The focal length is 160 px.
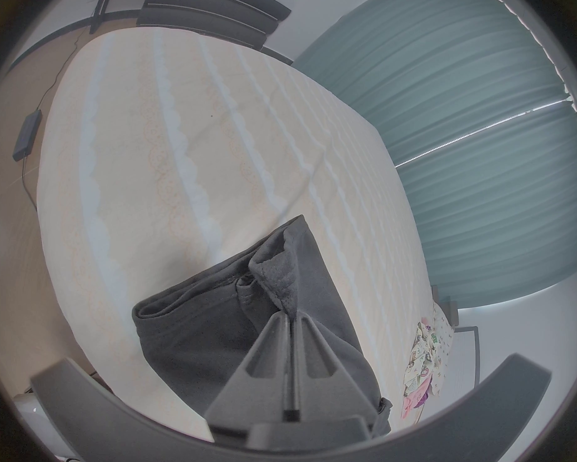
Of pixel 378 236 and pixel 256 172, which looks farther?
pixel 378 236

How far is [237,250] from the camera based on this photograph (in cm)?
13.1

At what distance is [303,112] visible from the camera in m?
0.281

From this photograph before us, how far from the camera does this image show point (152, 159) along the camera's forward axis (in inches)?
3.81

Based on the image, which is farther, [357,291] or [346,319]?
[357,291]

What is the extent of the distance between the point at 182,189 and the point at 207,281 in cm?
7.2

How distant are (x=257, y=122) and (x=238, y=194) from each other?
0.114 meters

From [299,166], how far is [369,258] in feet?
0.715

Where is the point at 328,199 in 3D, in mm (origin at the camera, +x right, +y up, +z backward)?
(61, 49, -243)

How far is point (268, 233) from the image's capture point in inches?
6.11

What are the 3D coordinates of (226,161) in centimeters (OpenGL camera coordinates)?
(-5.9, 6.7, -14.3)

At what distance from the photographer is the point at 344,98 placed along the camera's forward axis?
1323mm

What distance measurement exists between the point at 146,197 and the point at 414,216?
1.776 meters

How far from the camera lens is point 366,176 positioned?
1.348ft

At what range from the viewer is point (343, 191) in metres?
0.283

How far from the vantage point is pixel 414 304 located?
507mm

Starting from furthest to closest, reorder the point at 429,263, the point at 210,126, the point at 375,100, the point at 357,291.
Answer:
the point at 429,263 > the point at 375,100 > the point at 357,291 > the point at 210,126

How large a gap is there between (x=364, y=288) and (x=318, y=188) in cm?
18.7

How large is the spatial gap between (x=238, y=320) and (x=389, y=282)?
375mm

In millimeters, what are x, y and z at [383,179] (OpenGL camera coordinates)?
(363, 196, -552)

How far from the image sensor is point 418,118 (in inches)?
38.44

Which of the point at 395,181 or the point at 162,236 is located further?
the point at 395,181

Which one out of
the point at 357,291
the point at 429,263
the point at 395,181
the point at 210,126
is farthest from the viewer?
the point at 429,263
